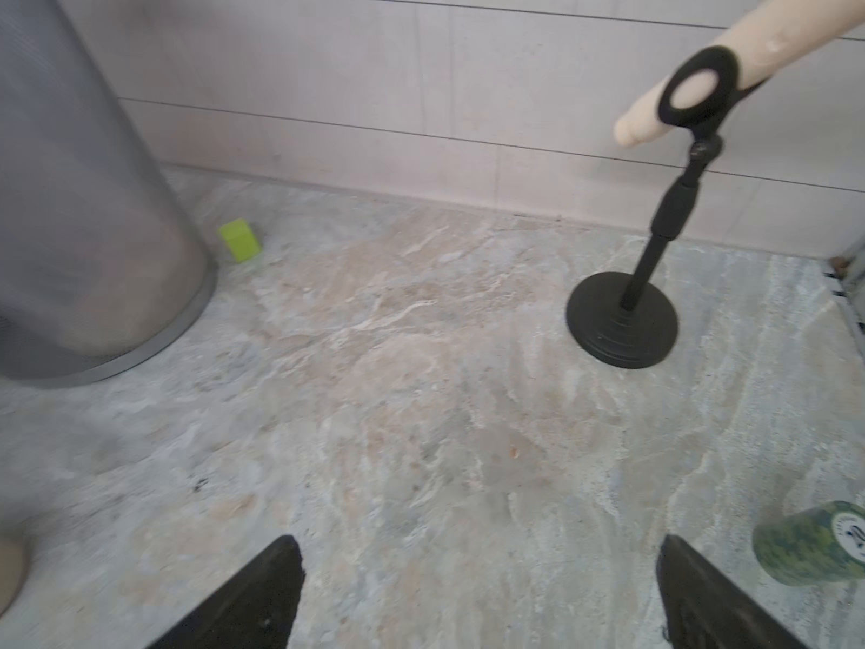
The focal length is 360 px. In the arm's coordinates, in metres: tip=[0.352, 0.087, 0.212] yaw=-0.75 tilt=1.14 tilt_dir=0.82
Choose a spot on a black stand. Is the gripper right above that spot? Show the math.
Black stand: pixel (620, 325)
Going straight down, the gripper lands at: (472, 616)
Error right in the image ≈ 0.150 m
Error up in the image ≈ 0.231 m
Image right, in the arm's axes = (cos(yaw), sin(yaw)) = (cos(-0.75), sin(-0.75)) = (0.732, -0.682)
Image up, in the arm's axes = (-sin(yaw), cos(yaw)) = (0.682, 0.732)
Move = error right × image right + error up × image up = 0.150 × (0.732, -0.682) + 0.231 × (0.682, 0.732) = (0.267, 0.067) m
New position = tip + move = (0.352, 0.087) + (0.267, 0.067) = (0.619, 0.154) m
Distance to move = √(0.267² + 0.067²) = 0.275 m
Lined up (within 0.02 m)? 0.275 ≥ 0.02, so no
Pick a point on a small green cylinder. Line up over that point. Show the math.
Small green cylinder: pixel (824, 545)
Going straight down, the gripper lands at: (472, 616)
Error right in the image ≈ 0.216 m
Error up in the image ≈ 0.033 m
Image right, in the arm's axes = (cos(yaw), sin(yaw)) = (cos(-0.75), sin(-0.75)) = (0.732, -0.682)
Image up, in the arm's axes = (-sin(yaw), cos(yaw)) = (0.682, 0.732)
Move = error right × image right + error up × image up = 0.216 × (0.732, -0.682) + 0.033 × (0.682, 0.732) = (0.181, -0.123) m
New position = tip + move = (0.352, 0.087) + (0.181, -0.123) = (0.533, -0.036) m
Distance to move = √(0.181² + (-0.123)²) = 0.219 m
Lined up before moving (within 0.02 m)? 0.219 ≥ 0.02, so no
